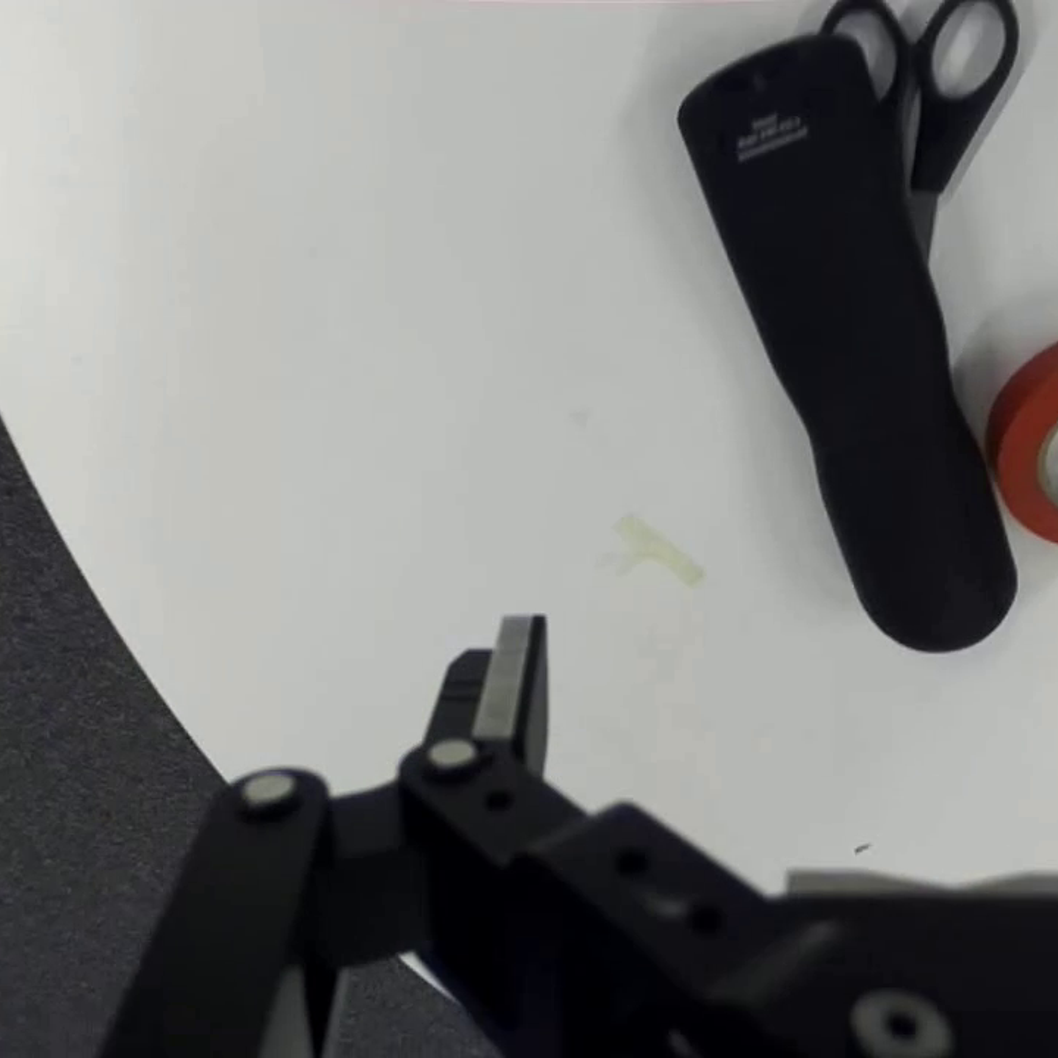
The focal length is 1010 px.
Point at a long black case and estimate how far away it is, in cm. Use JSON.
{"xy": [854, 338], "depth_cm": 27.9}
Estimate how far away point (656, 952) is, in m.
0.078
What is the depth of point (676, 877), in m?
0.088
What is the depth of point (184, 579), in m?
0.374
